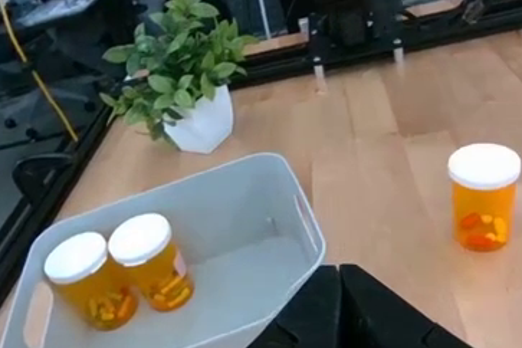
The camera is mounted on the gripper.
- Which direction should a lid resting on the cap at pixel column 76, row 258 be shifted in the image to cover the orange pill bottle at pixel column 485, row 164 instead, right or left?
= right
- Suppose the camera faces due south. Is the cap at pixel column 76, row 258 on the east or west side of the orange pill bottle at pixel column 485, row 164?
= east
